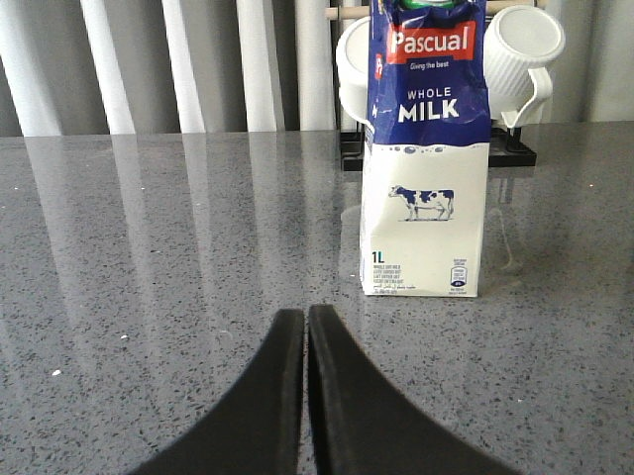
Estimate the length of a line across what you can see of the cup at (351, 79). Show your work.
Actual size ≈ 10.0 cm
Endpoints: (351, 117), (352, 23)
Size in the image = √((352 − 351)² + (117 − 23)²) = 94 px
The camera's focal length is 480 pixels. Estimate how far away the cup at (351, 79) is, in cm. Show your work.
Distance = focal length × actual size / size in the image = 480 × 10.0 / 94 = 51.1 cm
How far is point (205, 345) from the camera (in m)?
0.292
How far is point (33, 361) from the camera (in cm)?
28.7
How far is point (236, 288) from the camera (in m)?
0.348
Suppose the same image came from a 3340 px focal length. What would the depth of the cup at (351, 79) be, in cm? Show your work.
Distance = focal length × actual size / size in the image = 3340 × 10.0 / 94 = 355.3 cm
